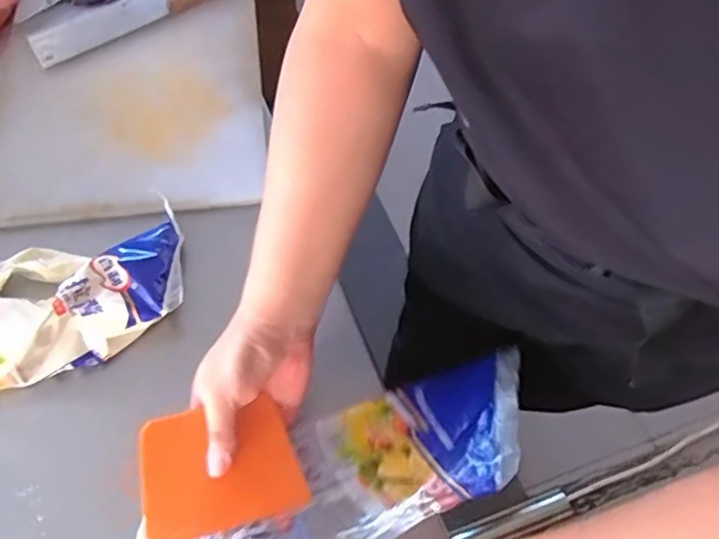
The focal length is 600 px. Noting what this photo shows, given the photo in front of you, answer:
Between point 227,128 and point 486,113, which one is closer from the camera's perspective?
point 486,113

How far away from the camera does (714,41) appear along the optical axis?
21.8 cm

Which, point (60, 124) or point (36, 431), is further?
point (60, 124)

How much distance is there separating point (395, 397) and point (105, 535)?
10.93 inches

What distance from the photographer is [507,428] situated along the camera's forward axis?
1.794ft

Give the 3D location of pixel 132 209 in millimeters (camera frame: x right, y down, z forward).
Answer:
(-259, -68, 650)

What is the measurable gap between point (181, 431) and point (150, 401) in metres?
0.131

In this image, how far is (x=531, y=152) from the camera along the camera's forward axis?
33.7 cm

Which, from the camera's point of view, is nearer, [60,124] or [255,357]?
[255,357]

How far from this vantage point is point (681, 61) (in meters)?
0.233

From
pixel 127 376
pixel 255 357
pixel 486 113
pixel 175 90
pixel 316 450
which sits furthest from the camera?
pixel 175 90

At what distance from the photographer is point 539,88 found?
29.5 cm

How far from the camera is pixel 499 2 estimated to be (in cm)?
27.4

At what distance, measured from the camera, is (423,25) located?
0.317m

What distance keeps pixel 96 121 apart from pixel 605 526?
648 mm

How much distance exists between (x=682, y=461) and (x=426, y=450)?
1101 millimetres

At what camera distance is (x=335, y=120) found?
17.26 inches

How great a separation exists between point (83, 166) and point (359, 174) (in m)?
0.382

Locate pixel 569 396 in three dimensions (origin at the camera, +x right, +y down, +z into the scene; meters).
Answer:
(0.270, 0.163, 0.844)

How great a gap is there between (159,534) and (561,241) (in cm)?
36.4

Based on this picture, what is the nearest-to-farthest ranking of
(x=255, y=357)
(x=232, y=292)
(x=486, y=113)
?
(x=486, y=113), (x=255, y=357), (x=232, y=292)

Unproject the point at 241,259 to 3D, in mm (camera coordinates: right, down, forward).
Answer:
(-136, -12, 665)

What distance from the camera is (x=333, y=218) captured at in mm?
468
